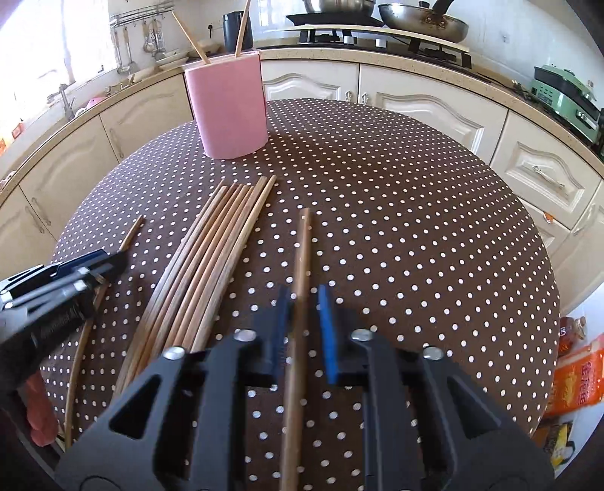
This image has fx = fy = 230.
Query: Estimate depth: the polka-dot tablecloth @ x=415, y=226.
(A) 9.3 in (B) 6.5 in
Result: (B)
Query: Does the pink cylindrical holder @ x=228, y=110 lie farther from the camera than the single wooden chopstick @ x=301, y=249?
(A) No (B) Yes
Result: (B)
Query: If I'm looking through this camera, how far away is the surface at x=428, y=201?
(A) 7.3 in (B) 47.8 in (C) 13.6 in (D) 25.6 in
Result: (A)
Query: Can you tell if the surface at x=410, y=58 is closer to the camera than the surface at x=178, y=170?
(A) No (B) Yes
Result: (A)
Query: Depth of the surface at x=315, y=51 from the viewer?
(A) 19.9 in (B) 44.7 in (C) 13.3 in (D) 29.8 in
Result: (A)
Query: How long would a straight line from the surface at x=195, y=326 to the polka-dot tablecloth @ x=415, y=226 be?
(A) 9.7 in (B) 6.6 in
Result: (B)
